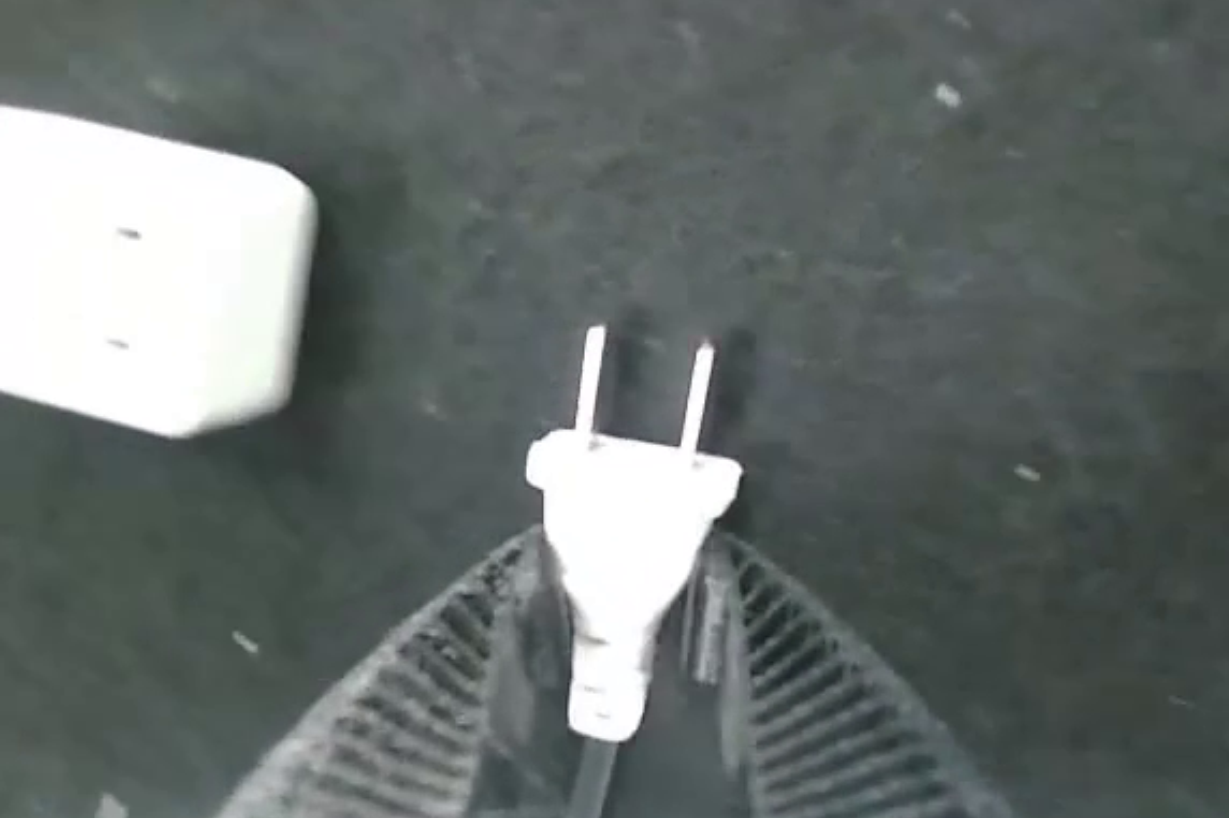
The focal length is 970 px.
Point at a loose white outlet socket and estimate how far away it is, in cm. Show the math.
Position in the image: (140, 271)
Edges: (119, 424), (164, 140)
Apparent span = √((164 - 119)² + (424 - 140)²) = 288 px
Actual span ≈ 3.0 cm
Depth = focal length × actual span / apparent span = 970 × 3.0 / 288 = 10.1 cm
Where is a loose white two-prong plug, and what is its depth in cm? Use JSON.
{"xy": [628, 503], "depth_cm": 11.1}
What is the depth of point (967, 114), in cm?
10.7
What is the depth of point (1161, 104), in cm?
10.5
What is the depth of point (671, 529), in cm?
11.1
